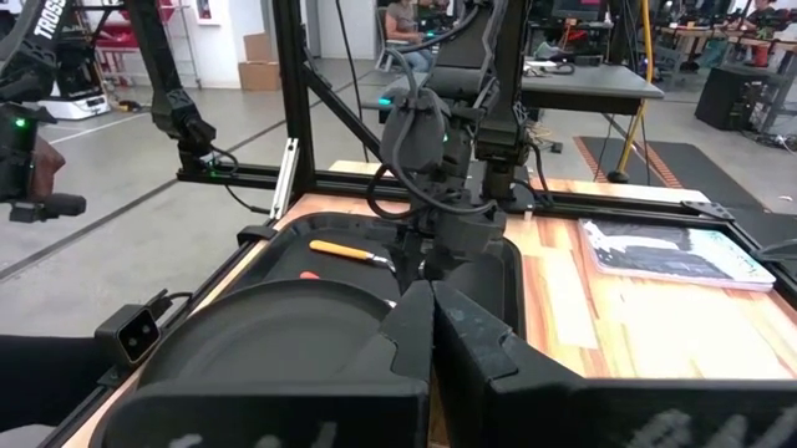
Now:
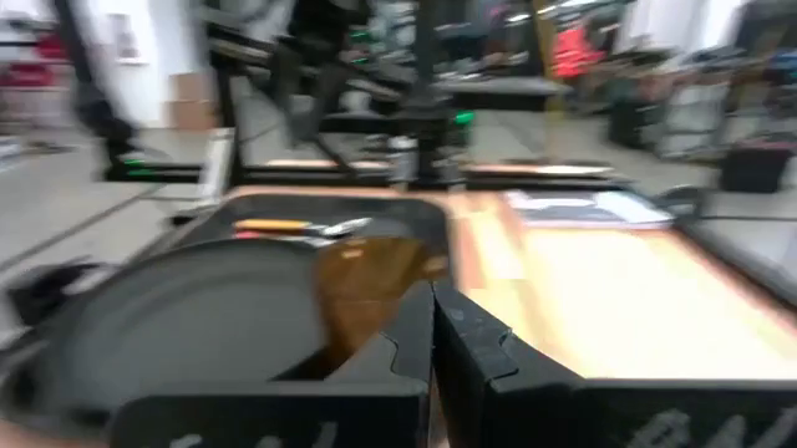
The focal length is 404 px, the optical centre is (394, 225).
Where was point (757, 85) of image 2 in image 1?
out of view
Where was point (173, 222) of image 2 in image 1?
[243, 239]
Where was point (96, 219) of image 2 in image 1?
[175, 181]
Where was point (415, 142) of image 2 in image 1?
[487, 163]
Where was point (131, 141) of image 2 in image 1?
[206, 143]
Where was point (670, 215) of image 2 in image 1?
[781, 275]
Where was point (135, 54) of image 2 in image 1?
[209, 15]
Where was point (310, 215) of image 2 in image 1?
[374, 241]
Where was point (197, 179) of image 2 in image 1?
[266, 185]
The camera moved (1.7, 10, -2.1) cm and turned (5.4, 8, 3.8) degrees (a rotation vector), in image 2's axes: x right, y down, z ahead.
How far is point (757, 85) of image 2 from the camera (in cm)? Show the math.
In image 1: out of view, so can't triangulate
Depth: about 383.2 cm
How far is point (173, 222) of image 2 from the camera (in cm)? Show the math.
In image 1: (243, 239)
Lens distortion: small
Without the rotation = (243, 239) rotated by (-5.4, -8, -3.8) degrees = (176, 292)
Disparity in y = 292 - 222 = 70 px
Pixels from centre = 292 - 225 = 67 px
Depth = (focal length * move down - pixels from centre * move ahead) / disparity = (404 * 10 - 67 * (-2.1)) / 70 = (4040 - (-140.7)) / 70 = 4180.7 / 70 = 59.7 cm
